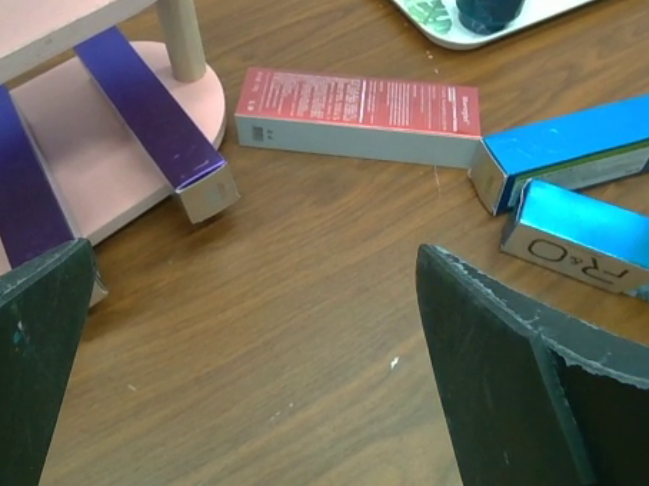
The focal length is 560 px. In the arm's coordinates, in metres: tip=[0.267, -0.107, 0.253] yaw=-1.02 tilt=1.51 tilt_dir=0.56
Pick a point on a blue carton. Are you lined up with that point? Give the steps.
Blue carton: pixel (583, 149)
Going straight down, the gripper lands at: (290, 449)
Error right in the image ≈ 0.221 m
Error up in the image ≈ 0.187 m
Image right, in the arm's axes = (cos(yaw), sin(yaw)) = (cos(-1.02), sin(-1.02)) = (0.523, -0.852)
Image up, in the arm's axes = (-sin(yaw), cos(yaw)) = (0.852, 0.523)
Move = error right × image right + error up × image up = 0.221 × (0.523, -0.852) + 0.187 × (0.852, 0.523) = (0.275, -0.090) m
Goal = tip + move = (0.267, -0.107) + (0.275, -0.090) = (0.542, -0.197) m
Length of the move = √(0.275² + (-0.090)²) = 0.289 m
Lined up (within 0.02 m)? 0.289 ≥ 0.02, so no
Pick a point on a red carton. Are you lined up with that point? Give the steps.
Red carton: pixel (399, 120)
Going straight down, the gripper lands at: (290, 449)
Error right in the image ≈ 0.091 m
Error up in the image ≈ 0.227 m
Image right, in the arm's axes = (cos(yaw), sin(yaw)) = (cos(-1.02), sin(-1.02)) = (0.523, -0.852)
Image up, in the arm's axes = (-sin(yaw), cos(yaw)) = (0.852, 0.523)
Move = error right × image right + error up × image up = 0.091 × (0.523, -0.852) + 0.227 × (0.852, 0.523) = (0.241, 0.041) m
Goal = tip + move = (0.267, -0.107) + (0.241, 0.041) = (0.508, -0.066) m
Length of the move = √(0.241² + 0.041²) = 0.244 m
Lined up (within 0.02 m)? 0.244 ≥ 0.02, so no
